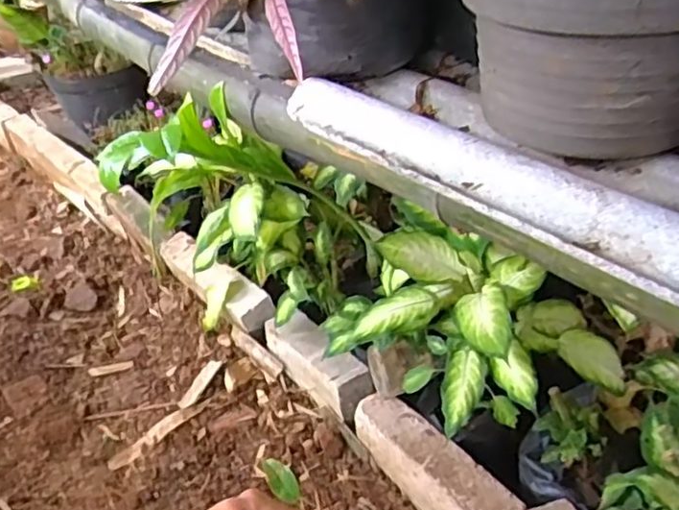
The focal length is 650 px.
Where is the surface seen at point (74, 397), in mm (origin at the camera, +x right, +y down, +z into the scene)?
(-543, 289, 1325)

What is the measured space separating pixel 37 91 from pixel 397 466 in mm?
2097

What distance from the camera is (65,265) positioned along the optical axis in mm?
1611

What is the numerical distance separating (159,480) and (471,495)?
0.554 meters

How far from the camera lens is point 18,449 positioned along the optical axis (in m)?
1.226

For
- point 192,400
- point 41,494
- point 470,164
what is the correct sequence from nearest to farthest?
point 470,164 → point 41,494 → point 192,400

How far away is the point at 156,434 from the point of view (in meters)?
1.225

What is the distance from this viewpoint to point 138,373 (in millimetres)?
1366

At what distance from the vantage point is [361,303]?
1132mm

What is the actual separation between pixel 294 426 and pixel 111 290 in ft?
2.104

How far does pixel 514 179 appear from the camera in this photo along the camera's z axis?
17.56 inches

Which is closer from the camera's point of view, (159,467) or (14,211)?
(159,467)

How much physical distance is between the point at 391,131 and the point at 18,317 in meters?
1.273

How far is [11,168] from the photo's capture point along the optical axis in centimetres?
199.2

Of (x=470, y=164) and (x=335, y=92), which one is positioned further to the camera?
(x=335, y=92)

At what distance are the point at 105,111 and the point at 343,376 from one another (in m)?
1.332

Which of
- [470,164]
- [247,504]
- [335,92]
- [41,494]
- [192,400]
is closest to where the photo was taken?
[247,504]

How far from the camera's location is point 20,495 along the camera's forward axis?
1148 millimetres

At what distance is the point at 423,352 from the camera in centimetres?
106.4

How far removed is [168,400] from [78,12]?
749mm

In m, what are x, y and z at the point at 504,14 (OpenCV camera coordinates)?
(0.107, -0.156, 0.418)

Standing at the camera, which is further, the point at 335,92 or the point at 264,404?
the point at 264,404

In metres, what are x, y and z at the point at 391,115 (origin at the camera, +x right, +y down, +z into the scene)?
(0.043, -0.116, 0.539)
